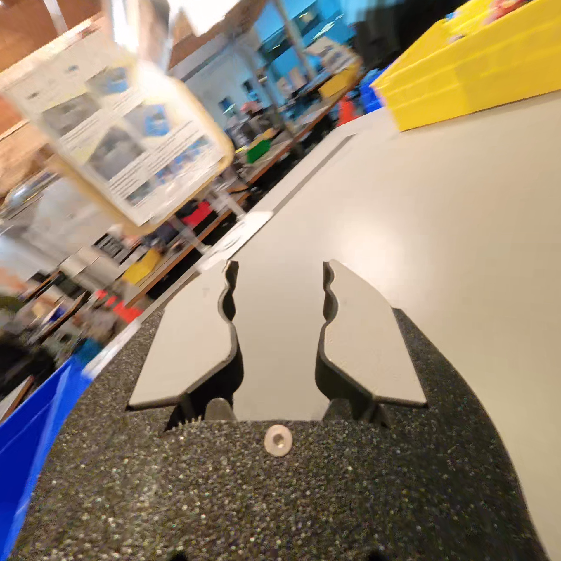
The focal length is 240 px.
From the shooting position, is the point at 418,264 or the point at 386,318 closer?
the point at 386,318

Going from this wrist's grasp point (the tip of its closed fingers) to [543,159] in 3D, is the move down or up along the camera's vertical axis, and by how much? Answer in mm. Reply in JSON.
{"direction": "up", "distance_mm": 112}

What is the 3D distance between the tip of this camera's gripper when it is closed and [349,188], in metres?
0.37

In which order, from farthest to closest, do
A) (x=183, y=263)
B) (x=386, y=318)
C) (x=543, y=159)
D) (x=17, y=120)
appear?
1. (x=17, y=120)
2. (x=183, y=263)
3. (x=543, y=159)
4. (x=386, y=318)

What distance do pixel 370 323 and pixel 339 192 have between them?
16.83 inches

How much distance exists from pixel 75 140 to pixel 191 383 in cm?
69.8

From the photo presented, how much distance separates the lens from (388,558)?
3.6 cm

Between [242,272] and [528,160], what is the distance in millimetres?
419

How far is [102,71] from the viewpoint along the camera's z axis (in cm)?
53.8

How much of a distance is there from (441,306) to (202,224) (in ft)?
5.78

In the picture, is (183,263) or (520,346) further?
(183,263)

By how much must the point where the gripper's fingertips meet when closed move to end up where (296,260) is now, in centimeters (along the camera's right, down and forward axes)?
(2.6, -2.3, 23.9)

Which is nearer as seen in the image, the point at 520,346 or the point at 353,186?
the point at 520,346

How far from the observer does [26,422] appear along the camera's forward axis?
0.34 m

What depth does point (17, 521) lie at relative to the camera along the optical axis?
0.580 feet

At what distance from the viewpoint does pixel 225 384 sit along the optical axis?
0.07 meters

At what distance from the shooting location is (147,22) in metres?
3.40

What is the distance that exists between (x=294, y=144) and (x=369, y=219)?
63.1cm

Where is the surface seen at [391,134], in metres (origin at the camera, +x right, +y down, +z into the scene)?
(0.237, -0.313, 0.504)

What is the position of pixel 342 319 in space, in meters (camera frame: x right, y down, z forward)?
(0.023, 0.014, 0.086)

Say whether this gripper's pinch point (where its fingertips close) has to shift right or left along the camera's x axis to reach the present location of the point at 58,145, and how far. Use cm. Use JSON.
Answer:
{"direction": "left", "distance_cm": 47.6}

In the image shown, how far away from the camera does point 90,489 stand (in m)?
0.05

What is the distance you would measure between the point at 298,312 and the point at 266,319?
5.1 centimetres

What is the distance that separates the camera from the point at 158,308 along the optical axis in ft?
2.02

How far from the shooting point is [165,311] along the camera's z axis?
89mm

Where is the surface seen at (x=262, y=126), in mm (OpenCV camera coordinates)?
(-272, -2302, 3509)

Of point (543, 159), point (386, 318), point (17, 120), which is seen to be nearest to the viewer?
point (386, 318)
